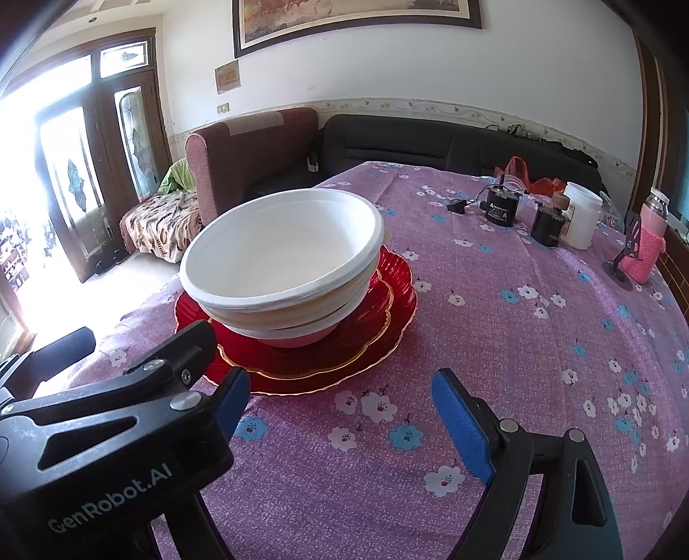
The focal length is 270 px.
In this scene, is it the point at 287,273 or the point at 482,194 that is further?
the point at 482,194

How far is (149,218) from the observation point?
5.252 feet

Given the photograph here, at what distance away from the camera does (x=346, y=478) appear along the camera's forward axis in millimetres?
138

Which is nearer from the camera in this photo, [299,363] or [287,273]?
[299,363]

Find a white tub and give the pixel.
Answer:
(581, 219)

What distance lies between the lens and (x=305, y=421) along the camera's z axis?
0.17 meters

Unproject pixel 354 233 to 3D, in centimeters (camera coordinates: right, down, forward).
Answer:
(1.1, -5.0, 20.5)

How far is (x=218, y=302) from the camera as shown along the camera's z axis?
133 millimetres

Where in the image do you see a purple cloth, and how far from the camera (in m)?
[538,366], 0.184 m

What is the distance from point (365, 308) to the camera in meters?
0.22

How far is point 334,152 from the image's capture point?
1.46 meters

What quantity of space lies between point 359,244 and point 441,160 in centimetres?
138.9

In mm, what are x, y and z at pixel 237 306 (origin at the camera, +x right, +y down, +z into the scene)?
(-53, 5, 130)

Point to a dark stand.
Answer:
(624, 254)

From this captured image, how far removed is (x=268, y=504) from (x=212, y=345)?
110mm

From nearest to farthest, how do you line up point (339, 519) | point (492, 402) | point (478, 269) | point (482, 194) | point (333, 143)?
point (339, 519) < point (492, 402) < point (478, 269) < point (482, 194) < point (333, 143)

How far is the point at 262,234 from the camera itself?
231 mm

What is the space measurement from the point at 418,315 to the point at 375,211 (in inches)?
4.30

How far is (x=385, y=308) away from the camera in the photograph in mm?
213

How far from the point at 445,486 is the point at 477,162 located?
4.840 ft
